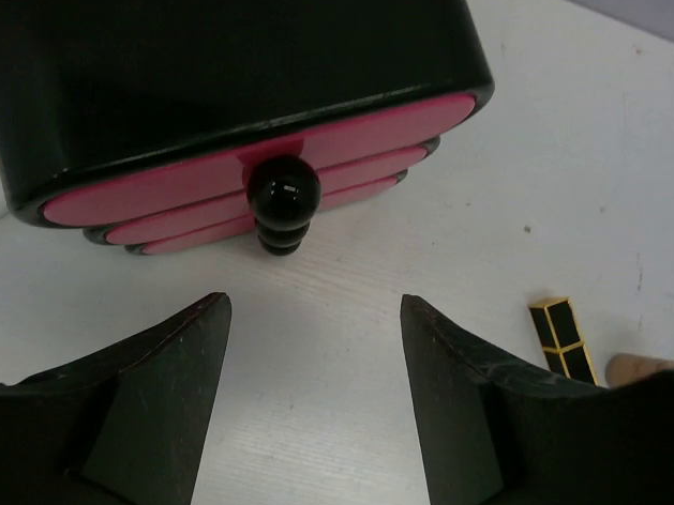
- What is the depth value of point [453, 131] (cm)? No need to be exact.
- 35 cm
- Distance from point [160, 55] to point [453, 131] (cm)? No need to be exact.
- 27 cm
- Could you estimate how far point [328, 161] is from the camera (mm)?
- 195 mm
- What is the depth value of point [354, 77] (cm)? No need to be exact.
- 15 cm
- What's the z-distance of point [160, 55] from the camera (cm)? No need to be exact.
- 14 cm
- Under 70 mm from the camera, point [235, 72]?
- no
